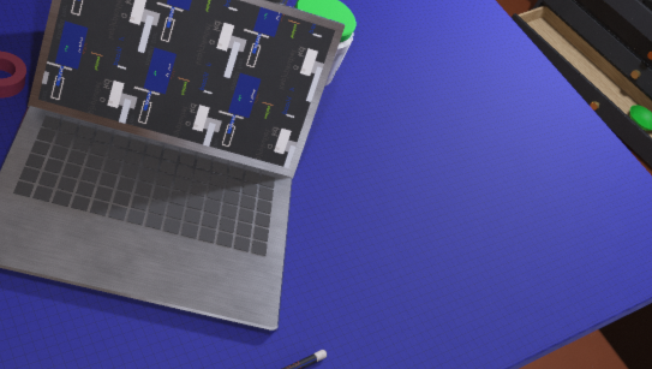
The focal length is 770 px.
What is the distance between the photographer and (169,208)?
813mm

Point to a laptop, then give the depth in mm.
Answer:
(159, 142), 865 mm

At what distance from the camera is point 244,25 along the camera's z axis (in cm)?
83.1

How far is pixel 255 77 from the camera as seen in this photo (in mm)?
853

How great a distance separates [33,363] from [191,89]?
33.1cm

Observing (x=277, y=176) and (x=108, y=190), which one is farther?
(x=277, y=176)

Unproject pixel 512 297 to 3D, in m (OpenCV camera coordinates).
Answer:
(0.220, 0.133, 0.924)

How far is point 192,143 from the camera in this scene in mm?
873

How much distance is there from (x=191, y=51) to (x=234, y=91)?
66mm

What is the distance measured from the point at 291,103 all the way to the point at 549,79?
555 millimetres

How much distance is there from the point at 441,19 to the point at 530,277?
1.588 feet

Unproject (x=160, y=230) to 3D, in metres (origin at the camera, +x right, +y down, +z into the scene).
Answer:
(-0.171, 0.047, 0.794)

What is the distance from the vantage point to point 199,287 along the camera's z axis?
76.9 cm

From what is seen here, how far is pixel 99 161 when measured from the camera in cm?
81.8

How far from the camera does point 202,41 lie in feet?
2.73

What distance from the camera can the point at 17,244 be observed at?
72.7 cm
